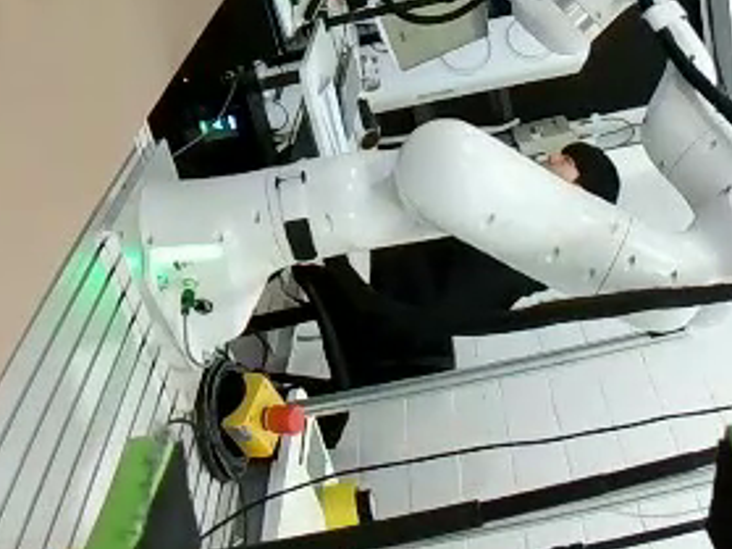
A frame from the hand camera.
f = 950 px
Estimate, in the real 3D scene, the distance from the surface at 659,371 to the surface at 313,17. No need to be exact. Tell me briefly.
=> approx 2.4 m
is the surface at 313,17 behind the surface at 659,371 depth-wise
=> no
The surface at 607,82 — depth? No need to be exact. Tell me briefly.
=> Close to 5.1 m.
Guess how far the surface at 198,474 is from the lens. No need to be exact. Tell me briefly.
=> Estimated at 1.1 m.
